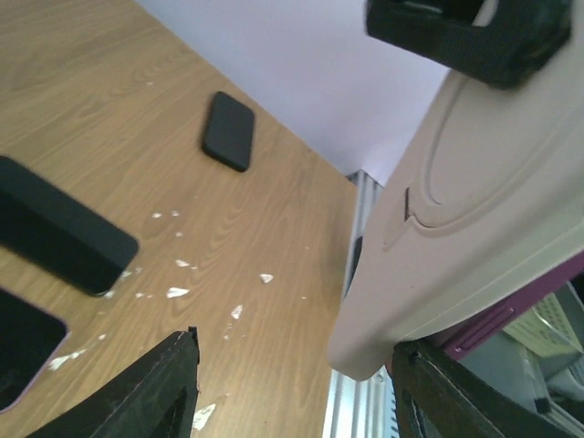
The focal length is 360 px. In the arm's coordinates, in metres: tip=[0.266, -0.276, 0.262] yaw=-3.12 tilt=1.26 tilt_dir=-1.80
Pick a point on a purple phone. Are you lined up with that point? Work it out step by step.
Purple phone: at (31, 333)
Spot straight below the gripper: (293, 351)
Error right in the picture ≈ -0.063 m
Error up in the picture ≈ 0.076 m
Picture right, in the arm's axes = (cos(yaw), sin(yaw)) = (cos(-3.12), sin(-3.12)) = (-1.000, -0.022)
Picture up, in the arm's axes = (-sin(yaw), cos(yaw)) = (0.022, -1.000)
Move = error right × picture right + error up × picture up = -0.063 × (-1.000, -0.022) + 0.076 × (0.022, -1.000) = (0.065, -0.075) m
Goal = tip + move = (0.266, -0.276) + (0.065, -0.075) = (0.331, -0.351) m
Length of the move = √(0.065² + (-0.075)²) = 0.099 m
Lined up (within 0.02 m)? 0.099 ≥ 0.02, so no
